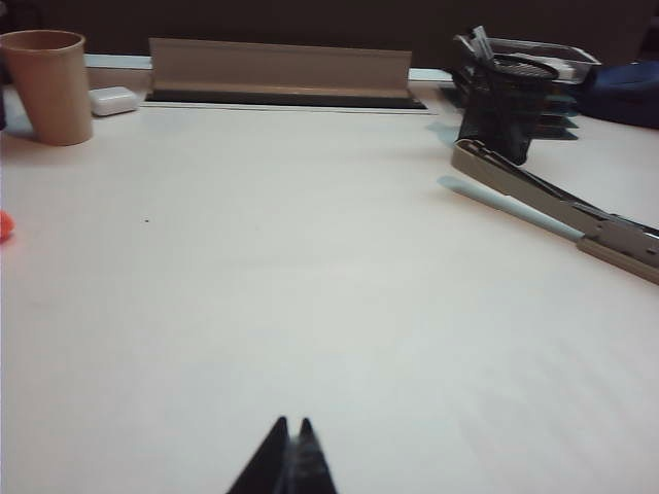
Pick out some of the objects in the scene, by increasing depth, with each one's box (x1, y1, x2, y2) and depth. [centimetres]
red object: [0, 210, 14, 241], 32.5 cm
beige stapler: [452, 139, 659, 284], 37.2 cm
brown paper cup: [0, 30, 93, 145], 41.2 cm
black mesh pen holder: [459, 55, 559, 165], 48.9 cm
dark blue bag: [574, 61, 659, 129], 66.2 cm

